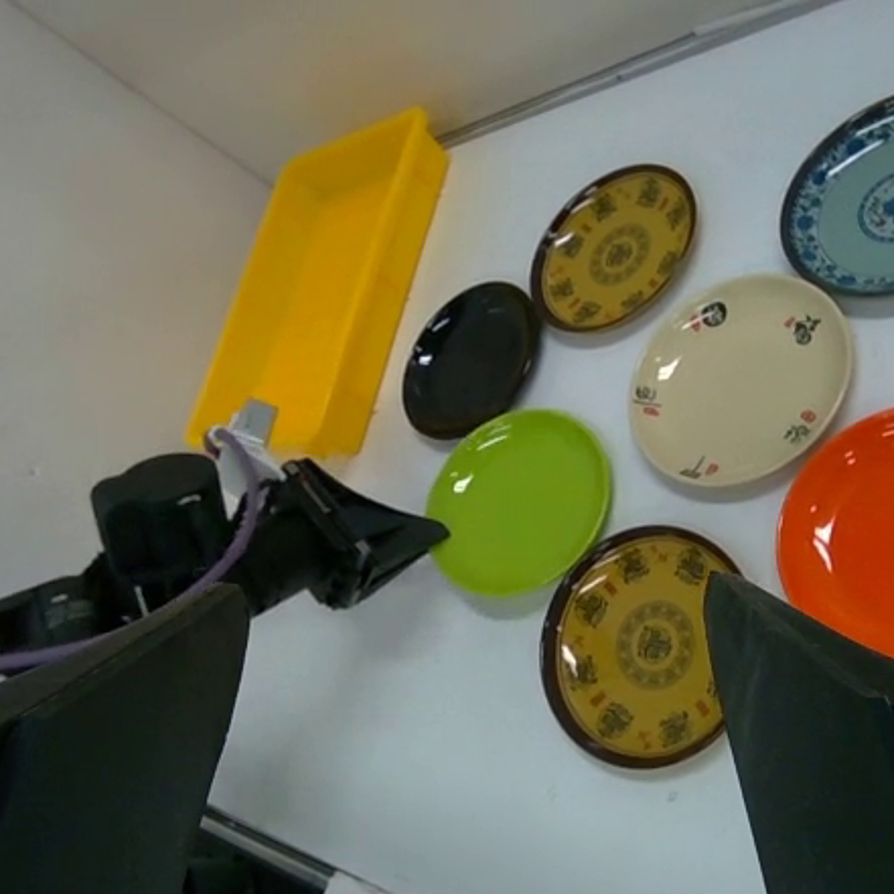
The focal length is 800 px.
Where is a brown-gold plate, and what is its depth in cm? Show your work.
Pixel: (627, 674)
Endpoints: (623, 765), (648, 527)
Apparent size = sqrt((648 - 623)**2 + (765 - 527)**2) = 239 px
True size ~ 14.9 cm
Distance from the camera = focal length * true size / apparent size = 800 * 14.9 / 239 = 49.9 cm
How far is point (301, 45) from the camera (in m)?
0.799
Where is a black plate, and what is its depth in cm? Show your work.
Pixel: (473, 353)
Endpoints: (429, 437), (512, 284)
Apparent size = sqrt((512 - 429)**2 + (437 - 284)**2) = 174 px
True size ~ 14.9 cm
Distance from the camera = focal length * true size / apparent size = 800 * 14.9 / 174 = 68.5 cm
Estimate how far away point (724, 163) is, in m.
0.603
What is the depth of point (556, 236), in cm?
67.8
